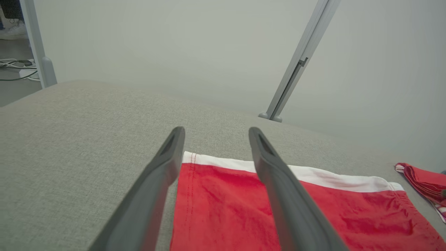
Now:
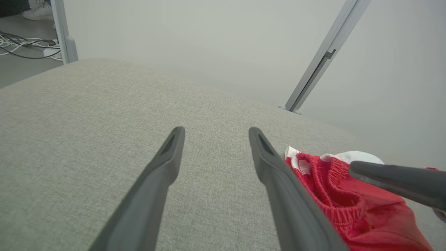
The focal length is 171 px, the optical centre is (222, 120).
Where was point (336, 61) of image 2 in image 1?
[309, 68]
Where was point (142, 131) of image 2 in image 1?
[120, 155]
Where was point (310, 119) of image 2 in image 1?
[287, 126]
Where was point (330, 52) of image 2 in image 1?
[303, 60]
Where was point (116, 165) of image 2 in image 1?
[94, 193]
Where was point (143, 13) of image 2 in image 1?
[120, 31]
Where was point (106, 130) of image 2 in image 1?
[84, 157]
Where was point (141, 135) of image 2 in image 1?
[119, 159]
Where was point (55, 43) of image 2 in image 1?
[31, 63]
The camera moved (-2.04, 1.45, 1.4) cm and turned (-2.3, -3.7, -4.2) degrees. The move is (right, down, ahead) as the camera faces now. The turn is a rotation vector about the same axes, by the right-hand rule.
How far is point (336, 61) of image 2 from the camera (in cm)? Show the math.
Match in image 1: (309, 68)
Lens distortion: small
Without the rotation = (309, 68) rotated by (2.3, 3.7, 4.2) degrees = (329, 66)
Parallax in x = 329 - 336 = -7 px, too small to triangulate
Depth ≈ 60.5 cm
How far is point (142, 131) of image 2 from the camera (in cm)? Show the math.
Match in image 1: (120, 155)
Lens distortion: small
Without the rotation = (120, 155) rotated by (2.3, 3.7, 4.2) degrees = (133, 140)
Parallax in x = 133 - 142 = -9 px, too small to triangulate
Depth ≈ 23.8 cm
